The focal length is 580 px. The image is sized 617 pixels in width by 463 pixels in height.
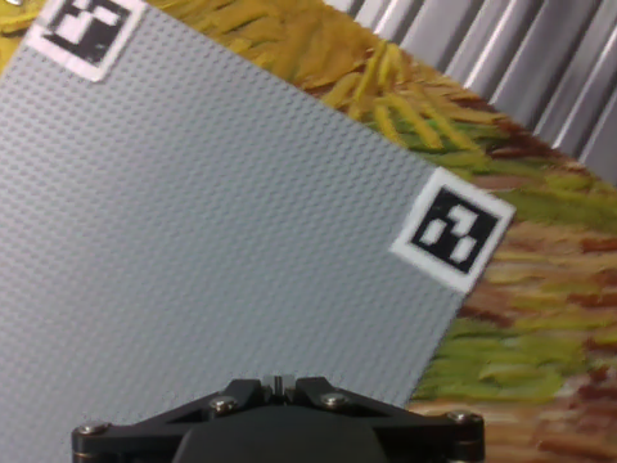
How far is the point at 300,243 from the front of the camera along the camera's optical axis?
16.69 inches

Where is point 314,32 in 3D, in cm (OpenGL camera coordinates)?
(0.4, 14.8, -43.3)

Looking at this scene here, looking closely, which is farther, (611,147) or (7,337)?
(611,147)

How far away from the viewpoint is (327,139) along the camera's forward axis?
0.43 m

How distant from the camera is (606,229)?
1.418ft

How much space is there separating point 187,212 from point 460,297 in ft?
0.68

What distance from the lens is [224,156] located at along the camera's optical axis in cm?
42.5

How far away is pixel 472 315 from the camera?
42.5cm

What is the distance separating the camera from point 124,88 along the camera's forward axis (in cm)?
42.5

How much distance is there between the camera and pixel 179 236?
1.381 ft

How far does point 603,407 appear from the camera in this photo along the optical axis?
425mm

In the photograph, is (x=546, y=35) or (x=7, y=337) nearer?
(x=7, y=337)

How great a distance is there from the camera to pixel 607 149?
0.44m

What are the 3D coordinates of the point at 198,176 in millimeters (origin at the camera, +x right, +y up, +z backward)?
(-81, 40, -424)

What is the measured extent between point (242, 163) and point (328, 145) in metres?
0.07

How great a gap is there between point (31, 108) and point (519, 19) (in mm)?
369

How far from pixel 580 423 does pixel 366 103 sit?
0.28m

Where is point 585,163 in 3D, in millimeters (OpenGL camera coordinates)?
(205, 50, -439)

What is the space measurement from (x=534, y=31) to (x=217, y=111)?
24.3cm

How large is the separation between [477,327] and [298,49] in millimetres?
242
